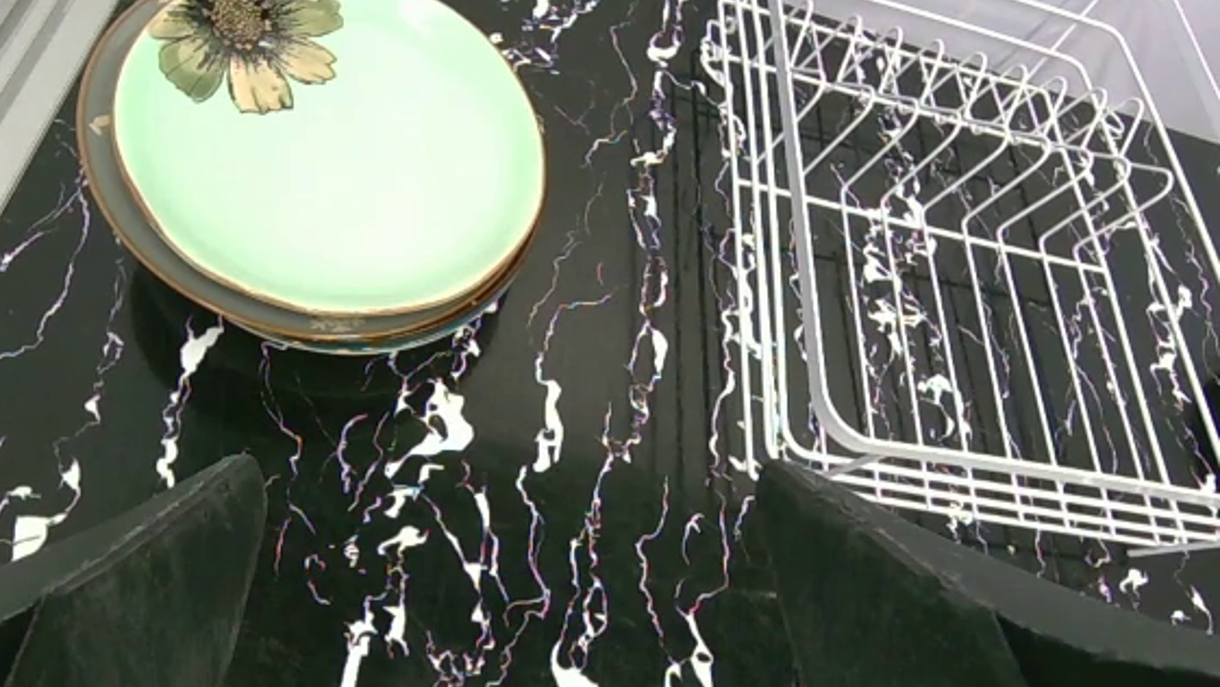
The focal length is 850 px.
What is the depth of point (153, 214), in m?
0.348
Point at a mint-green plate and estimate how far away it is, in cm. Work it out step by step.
Location: (329, 138)
Opposite edges: (116, 139), (540, 139)
Size in pixels = 540 − 116 = 424 px
Physical size ≈ 19.4 cm
Depth = focal length × physical size / size in pixels = 850 × 19.4 / 424 = 38.9 cm
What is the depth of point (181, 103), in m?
0.386
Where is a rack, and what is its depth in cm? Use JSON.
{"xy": [970, 216], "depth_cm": 58.9}
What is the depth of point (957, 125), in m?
0.619
